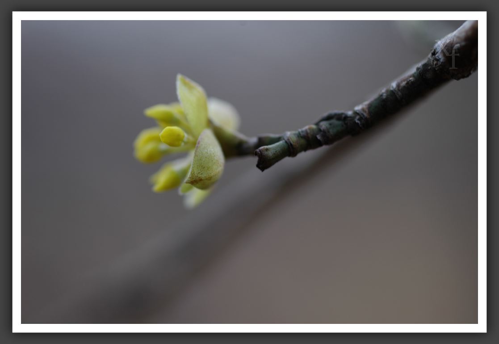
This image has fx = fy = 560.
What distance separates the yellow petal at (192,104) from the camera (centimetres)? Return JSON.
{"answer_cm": 6}

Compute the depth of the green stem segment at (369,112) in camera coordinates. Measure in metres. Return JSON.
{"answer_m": 0.06}

